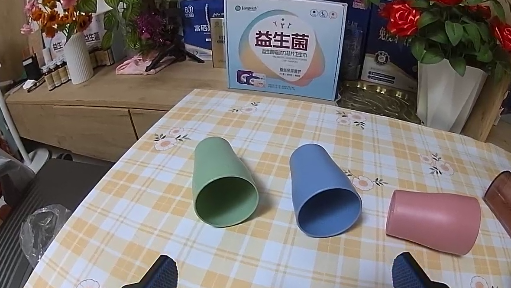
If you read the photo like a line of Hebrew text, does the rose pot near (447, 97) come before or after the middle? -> before
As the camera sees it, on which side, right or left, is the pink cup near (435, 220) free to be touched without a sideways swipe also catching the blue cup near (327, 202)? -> right
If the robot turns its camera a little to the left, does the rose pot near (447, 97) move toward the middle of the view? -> no
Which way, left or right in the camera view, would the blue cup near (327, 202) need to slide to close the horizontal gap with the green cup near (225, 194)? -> left
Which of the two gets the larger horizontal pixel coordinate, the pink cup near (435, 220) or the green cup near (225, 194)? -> the pink cup
